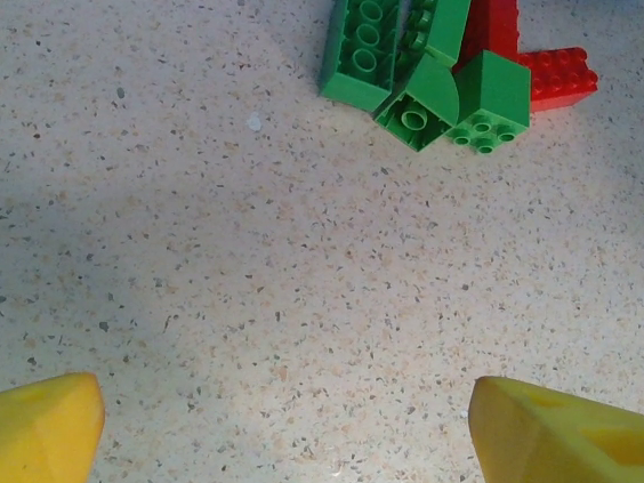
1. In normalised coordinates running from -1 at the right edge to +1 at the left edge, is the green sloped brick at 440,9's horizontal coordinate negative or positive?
negative
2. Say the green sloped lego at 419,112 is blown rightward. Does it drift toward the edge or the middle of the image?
the edge
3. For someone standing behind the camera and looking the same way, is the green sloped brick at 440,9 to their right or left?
right
